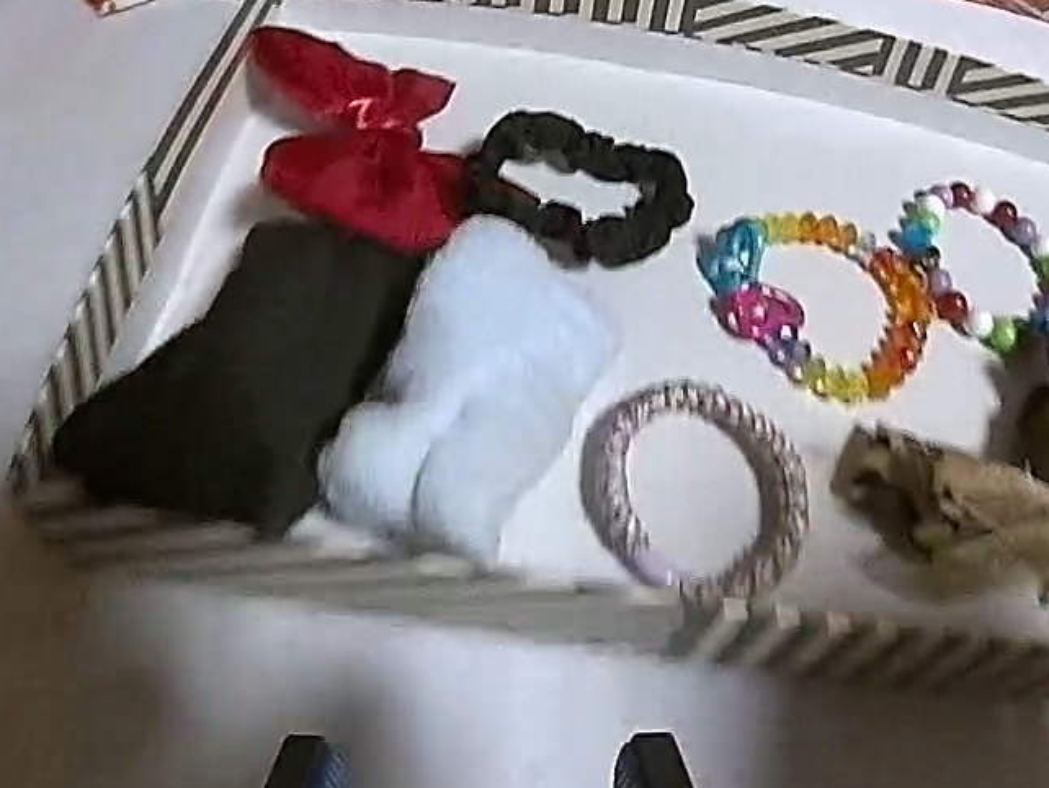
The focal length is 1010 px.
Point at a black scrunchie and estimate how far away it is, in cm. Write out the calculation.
Position in the image: (531, 134)
Endpoints: (470, 154), (678, 228)
Size in pixels = √((678 - 470)² + (228 - 154)²) = 221 px
True size ≈ 6.5 cm
Distance = focal length × true size / size in pixels = 1010 × 6.5 / 221 = 29.7 cm
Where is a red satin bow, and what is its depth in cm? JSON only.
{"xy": [360, 172], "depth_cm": 25.6}
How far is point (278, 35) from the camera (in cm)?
28.6
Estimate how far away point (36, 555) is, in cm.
23.1
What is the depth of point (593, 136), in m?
0.297
